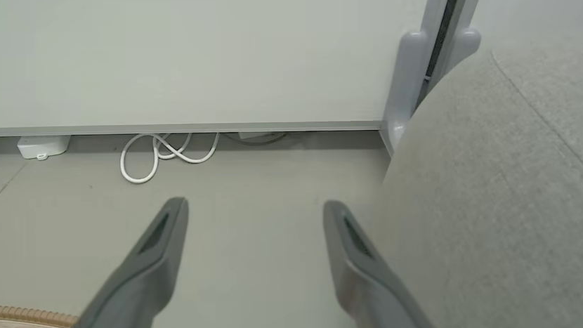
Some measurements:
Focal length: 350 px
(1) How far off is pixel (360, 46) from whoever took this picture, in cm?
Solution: 56.2 centimetres.
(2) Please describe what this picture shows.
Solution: The picture shows two grey gripper fingers above a pale floor, with a white panel, a looped white cable and a white object at its lower edge, and a rounded grey fabric-like object on the right.
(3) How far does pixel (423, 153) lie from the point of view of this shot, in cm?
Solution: 27.8 centimetres.
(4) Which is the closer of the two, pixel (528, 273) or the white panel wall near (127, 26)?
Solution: Pixel (528, 273).
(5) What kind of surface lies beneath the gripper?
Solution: A plain, pale grey floor lies beneath the gripper.
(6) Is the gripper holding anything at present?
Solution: No, there is nothing between the gripper's fingers.
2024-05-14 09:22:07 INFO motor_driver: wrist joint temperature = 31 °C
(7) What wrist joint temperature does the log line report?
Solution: 31 °C
